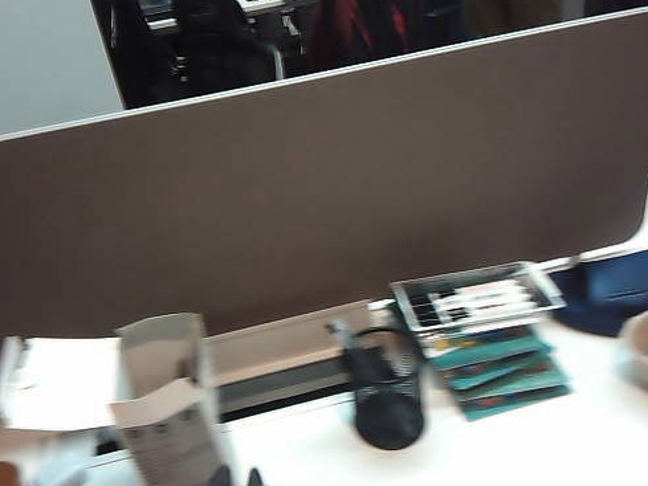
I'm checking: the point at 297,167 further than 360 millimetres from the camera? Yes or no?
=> yes
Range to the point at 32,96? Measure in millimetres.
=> About 2421 millimetres.
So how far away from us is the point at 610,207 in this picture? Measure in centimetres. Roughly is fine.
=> Approximately 87 centimetres.
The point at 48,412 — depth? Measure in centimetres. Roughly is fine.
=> 50 centimetres, roughly.
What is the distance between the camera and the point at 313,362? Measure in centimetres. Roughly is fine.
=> 79 centimetres from the camera.
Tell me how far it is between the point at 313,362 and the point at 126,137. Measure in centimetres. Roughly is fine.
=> Estimated: 37 centimetres.
